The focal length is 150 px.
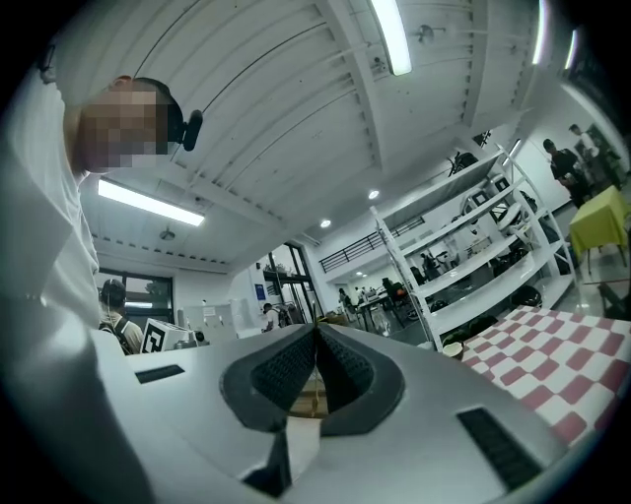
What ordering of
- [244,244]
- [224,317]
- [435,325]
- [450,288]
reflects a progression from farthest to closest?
[450,288] → [244,244] → [224,317] → [435,325]

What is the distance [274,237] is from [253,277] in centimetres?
183.7

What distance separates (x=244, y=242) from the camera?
284.5 centimetres

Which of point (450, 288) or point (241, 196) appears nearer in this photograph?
point (241, 196)

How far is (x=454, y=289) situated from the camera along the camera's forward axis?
3141mm

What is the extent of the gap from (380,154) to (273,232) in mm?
2235

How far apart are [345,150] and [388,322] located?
3696mm

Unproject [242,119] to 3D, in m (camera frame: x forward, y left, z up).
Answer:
(1.038, 0.691, 1.225)

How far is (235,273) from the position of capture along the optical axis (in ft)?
10.87

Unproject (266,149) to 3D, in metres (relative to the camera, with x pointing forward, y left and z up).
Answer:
(1.414, 0.545, 1.121)

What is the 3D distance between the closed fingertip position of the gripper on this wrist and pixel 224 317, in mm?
3057

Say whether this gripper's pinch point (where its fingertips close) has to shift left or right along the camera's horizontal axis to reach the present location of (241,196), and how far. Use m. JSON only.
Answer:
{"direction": "left", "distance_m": 1.022}

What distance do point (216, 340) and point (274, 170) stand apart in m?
2.77

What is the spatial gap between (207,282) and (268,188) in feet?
8.18

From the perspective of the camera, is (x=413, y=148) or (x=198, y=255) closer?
(x=413, y=148)

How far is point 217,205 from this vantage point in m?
1.81

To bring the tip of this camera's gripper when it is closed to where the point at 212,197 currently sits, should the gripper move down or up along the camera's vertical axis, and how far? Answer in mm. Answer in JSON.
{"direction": "up", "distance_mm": 666}

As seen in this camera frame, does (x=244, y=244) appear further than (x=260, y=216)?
Yes

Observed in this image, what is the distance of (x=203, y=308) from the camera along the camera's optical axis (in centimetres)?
211.2

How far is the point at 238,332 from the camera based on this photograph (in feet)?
8.12

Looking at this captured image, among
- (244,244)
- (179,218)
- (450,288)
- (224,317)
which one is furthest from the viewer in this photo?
(450,288)

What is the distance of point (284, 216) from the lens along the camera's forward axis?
2582 mm

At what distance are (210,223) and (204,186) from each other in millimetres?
855

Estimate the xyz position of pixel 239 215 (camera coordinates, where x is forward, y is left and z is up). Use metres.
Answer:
(2.146, 1.202, 0.560)

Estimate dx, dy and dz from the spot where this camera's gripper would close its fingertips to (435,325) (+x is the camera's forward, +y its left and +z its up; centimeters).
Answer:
(99.9, -112.9, -65.1)

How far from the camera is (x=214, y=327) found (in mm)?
2101

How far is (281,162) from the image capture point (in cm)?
164.2
